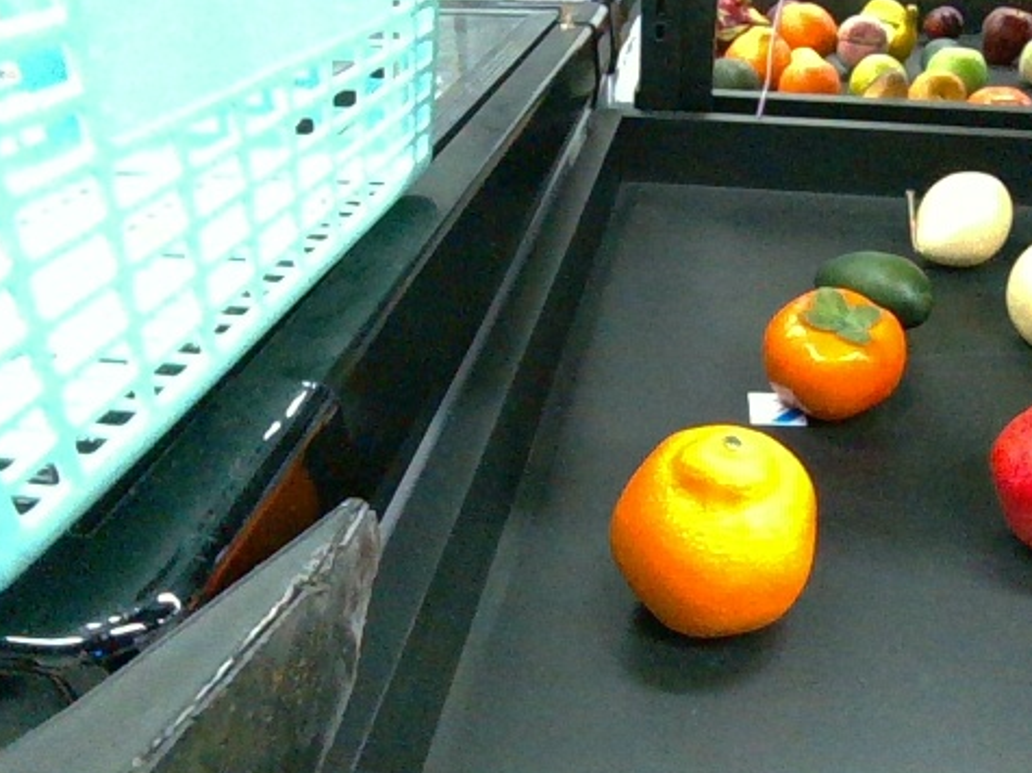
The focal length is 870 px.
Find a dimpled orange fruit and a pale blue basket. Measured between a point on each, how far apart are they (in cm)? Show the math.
Dimpled orange fruit: pixel (713, 530), depth ≈ 38.3 cm
Pale blue basket: pixel (168, 150), depth ≈ 23.5 cm
Gap across the image ≈ 20.9 cm
Depth gap = 38.3 − 23.5 = 14.8 cm
Total distance = √(gap across the image² + depth gap²) = √(20.9² + 14.8²) = 25.6 cm
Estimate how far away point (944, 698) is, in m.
0.39
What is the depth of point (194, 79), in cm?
23.8
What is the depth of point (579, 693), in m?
0.39
